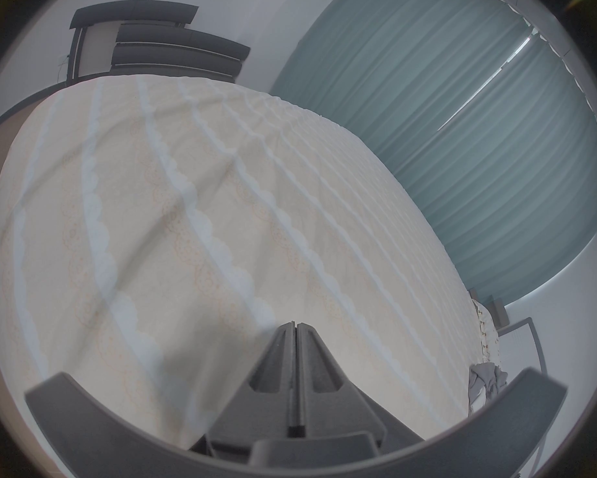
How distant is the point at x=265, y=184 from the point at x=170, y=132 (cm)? 13.2 centimeters
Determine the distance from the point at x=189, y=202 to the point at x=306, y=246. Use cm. 11.8 centimeters
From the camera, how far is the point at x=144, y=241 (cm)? 8.8 centimeters
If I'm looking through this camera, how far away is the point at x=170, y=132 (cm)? 14.3 centimeters
